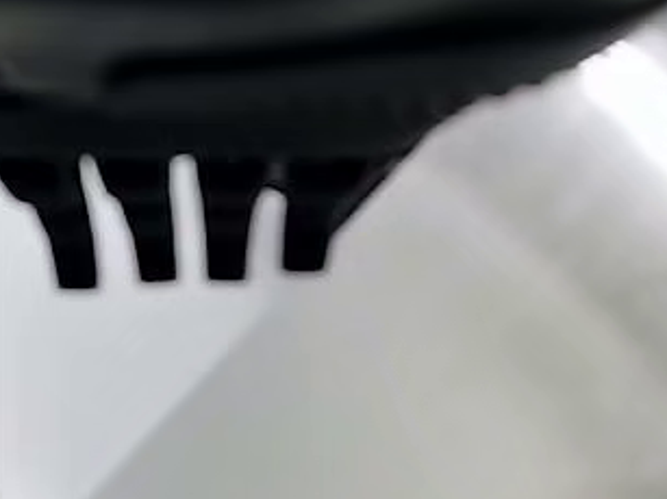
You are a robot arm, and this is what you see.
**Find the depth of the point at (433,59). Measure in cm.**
Close to 6.5cm.

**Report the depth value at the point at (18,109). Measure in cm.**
I'd say 6.3cm.

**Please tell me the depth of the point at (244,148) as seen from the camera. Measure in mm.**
The depth is 80mm.

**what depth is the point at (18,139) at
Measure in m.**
Looks like 0.068m.

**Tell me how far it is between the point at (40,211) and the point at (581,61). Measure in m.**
roughly 0.089m

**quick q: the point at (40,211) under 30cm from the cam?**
Yes.

